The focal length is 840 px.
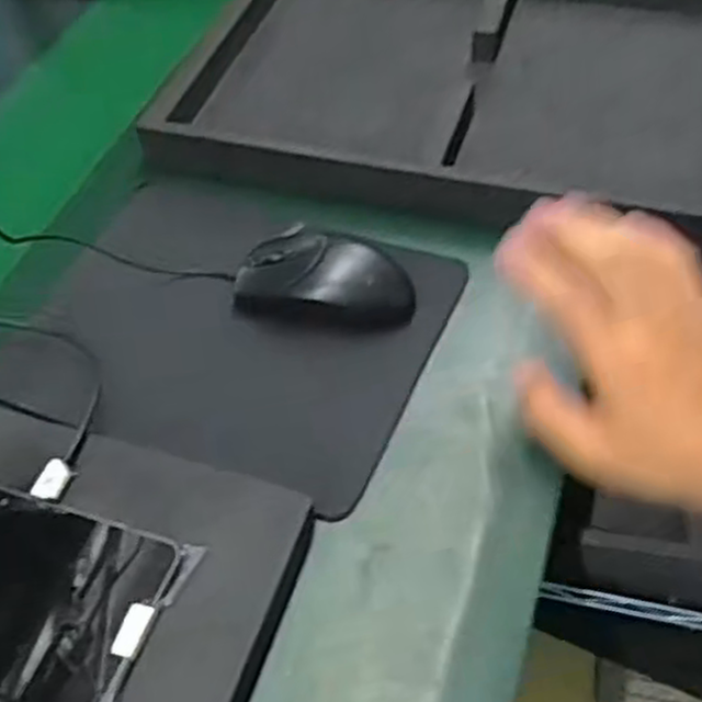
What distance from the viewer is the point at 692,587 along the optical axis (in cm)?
55.2

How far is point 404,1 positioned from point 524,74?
159mm

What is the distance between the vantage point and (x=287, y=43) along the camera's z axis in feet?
2.443

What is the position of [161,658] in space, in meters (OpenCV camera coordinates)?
(-0.084, 0.137, 0.370)

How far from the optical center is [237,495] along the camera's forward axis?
0.430m

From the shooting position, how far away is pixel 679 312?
40.5cm

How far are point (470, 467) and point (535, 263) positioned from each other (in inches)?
4.75

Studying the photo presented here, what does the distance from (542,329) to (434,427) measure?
0.304 ft

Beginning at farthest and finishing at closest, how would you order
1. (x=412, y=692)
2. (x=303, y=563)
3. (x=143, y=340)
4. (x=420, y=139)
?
1. (x=420, y=139)
2. (x=143, y=340)
3. (x=303, y=563)
4. (x=412, y=692)

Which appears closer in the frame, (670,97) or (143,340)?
(143,340)

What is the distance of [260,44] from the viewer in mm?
744

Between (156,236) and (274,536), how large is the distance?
0.258 m

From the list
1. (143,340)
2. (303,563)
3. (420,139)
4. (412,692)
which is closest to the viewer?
(412,692)

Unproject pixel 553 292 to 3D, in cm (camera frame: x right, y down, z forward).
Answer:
(10.1, -2.9, 42.0)

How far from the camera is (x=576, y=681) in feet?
2.828

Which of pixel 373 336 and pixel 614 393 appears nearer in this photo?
pixel 614 393

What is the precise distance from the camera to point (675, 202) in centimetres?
57.0

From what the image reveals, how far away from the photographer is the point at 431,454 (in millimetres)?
473

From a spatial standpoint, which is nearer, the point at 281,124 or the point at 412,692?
the point at 412,692

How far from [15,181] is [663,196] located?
0.492 meters

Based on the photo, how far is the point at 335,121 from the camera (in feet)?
2.077

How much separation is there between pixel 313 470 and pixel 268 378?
0.240ft

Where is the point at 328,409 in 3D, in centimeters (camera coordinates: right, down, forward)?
(-1.3, 3.5, 49.7)
